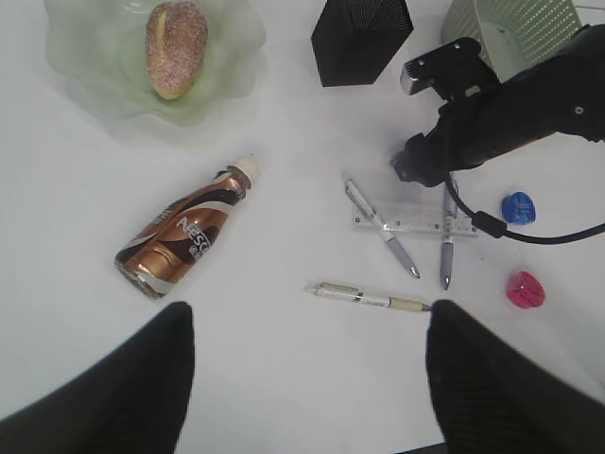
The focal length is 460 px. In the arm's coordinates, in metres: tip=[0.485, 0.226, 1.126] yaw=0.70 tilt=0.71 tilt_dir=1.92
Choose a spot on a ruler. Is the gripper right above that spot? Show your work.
Ruler: pixel (416, 226)
Where the gripper would land: (201, 346)
Offset right in the image ≈ 0.238 m
Offset up in the image ≈ 0.138 m
Image right, in the arm's axes = (cos(yaw), sin(yaw)) = (cos(0.70), sin(0.70)) = (0.765, 0.644)
Image up, in the arm's axes = (-sin(yaw), cos(yaw)) = (-0.644, 0.765)
Move = offset right × image right + offset up × image up = 0.238 × (0.765, 0.644) + 0.138 × (-0.644, 0.765) = (0.093, 0.259) m
New position = tip + move = (0.485, 0.226) + (0.093, 0.259) = (0.578, 0.485) m
Length of the move = √(0.093² + 0.259²) = 0.275 m
Lined up (within 0.02 m)? 0.275 ≥ 0.02, so no
